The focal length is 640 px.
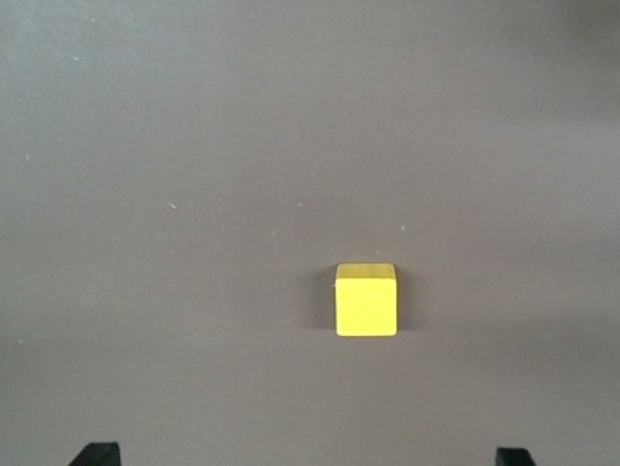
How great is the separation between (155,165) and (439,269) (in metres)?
0.26

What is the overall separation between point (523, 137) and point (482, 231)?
0.09 meters

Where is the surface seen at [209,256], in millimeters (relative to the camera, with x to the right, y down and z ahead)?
(-87, 20, 569)

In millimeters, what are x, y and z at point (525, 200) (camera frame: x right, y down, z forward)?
(185, -28, 535)

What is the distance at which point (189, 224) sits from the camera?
56.5cm

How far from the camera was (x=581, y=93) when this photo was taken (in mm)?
512

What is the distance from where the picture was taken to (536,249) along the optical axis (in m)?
0.54

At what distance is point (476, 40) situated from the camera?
20.10 inches

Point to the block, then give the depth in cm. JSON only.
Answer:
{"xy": [365, 302], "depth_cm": 51.4}

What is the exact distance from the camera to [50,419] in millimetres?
617

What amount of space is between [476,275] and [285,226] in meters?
0.17

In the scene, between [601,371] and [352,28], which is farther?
[601,371]

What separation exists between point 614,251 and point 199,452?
42.3cm

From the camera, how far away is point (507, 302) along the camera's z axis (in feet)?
1.82

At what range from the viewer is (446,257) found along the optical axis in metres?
0.55

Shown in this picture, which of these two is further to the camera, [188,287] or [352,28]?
[188,287]

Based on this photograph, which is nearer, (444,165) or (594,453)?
(444,165)

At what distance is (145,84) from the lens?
54.2cm
